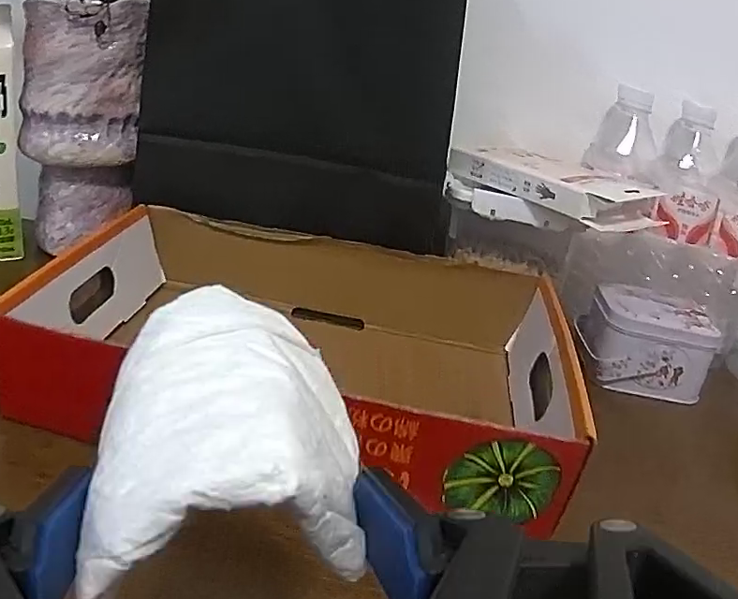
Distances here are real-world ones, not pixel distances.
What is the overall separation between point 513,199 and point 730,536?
0.286 m

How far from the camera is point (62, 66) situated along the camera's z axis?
512 millimetres

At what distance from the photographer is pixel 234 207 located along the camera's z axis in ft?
1.814

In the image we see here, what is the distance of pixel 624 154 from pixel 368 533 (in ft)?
1.755

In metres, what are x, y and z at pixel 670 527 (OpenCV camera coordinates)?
(0.189, 0.134, 0.382)

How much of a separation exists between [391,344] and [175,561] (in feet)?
0.904

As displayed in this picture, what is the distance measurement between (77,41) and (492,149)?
0.355 metres

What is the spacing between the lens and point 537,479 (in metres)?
0.332

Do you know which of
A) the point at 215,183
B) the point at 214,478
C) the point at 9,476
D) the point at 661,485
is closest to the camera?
the point at 214,478

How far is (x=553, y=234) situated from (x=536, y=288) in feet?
0.145

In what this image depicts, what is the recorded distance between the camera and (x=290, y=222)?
549 mm

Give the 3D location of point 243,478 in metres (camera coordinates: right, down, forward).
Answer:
(-0.020, 0.029, 0.109)

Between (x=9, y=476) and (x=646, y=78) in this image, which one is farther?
(x=646, y=78)

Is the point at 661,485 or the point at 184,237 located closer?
the point at 661,485

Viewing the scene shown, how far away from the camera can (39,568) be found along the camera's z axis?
0.085m

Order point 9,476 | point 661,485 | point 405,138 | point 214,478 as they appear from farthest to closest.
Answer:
point 405,138
point 661,485
point 9,476
point 214,478

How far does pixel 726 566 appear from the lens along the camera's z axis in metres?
0.352

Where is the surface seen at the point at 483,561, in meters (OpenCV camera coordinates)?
(0.016, 0.033, 0.084)

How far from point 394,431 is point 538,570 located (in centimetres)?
23.9

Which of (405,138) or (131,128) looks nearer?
(405,138)

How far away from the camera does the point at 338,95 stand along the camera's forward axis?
1.666 ft

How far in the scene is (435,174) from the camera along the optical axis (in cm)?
51.4

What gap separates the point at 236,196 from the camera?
0.549 metres
